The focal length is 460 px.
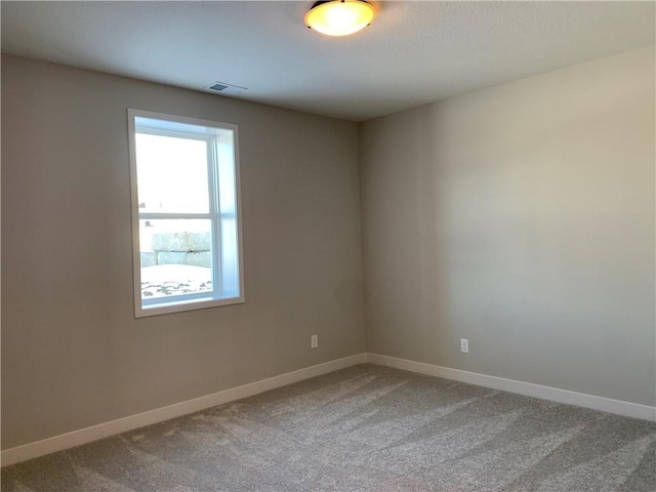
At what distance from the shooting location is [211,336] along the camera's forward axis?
3.65m

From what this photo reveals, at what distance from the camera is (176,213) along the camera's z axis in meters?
3.62

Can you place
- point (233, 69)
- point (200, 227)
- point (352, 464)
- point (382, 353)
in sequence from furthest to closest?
point (382, 353) > point (200, 227) > point (233, 69) > point (352, 464)

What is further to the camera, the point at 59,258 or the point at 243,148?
the point at 243,148

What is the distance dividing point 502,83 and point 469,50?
849mm

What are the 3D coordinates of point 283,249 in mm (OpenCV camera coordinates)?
(-396, 32, 4133)

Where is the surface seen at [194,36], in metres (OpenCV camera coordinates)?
(-0.74, -1.16, 2.58)

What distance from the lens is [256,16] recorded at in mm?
2389

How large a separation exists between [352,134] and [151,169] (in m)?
2.07

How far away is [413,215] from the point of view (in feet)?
14.2

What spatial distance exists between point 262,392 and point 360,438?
3.93 feet

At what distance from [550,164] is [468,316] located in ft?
4.56

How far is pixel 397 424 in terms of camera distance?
3.15m

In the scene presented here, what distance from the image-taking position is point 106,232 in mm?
3133

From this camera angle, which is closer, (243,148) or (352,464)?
(352,464)

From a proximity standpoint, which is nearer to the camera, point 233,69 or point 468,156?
point 233,69

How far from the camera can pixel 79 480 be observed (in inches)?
100.0

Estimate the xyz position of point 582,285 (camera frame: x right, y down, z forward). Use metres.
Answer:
(1.81, 0.28, 3.31)

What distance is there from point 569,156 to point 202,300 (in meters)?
2.93

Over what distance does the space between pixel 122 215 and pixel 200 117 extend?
980mm

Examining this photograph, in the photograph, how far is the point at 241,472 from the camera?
2.59m

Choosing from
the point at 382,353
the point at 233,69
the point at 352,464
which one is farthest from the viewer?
the point at 382,353

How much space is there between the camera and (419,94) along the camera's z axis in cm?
386
